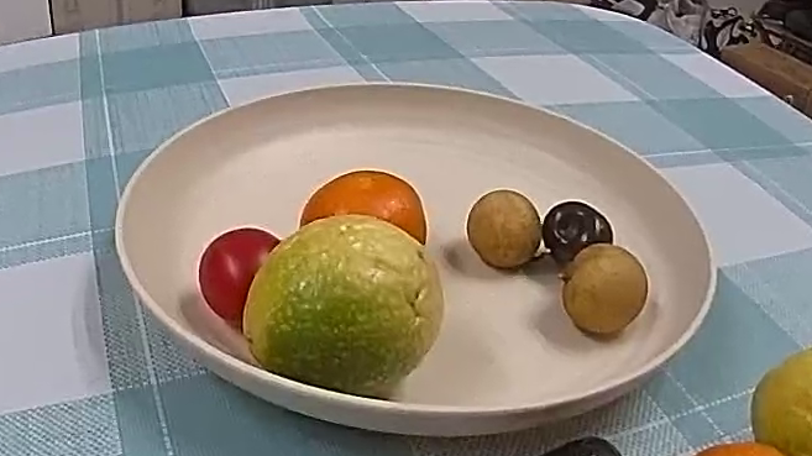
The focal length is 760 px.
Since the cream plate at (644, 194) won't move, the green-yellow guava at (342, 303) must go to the right in the image to meet it.
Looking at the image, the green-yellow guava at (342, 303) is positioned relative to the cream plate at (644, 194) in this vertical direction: down.
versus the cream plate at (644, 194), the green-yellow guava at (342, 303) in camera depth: closer
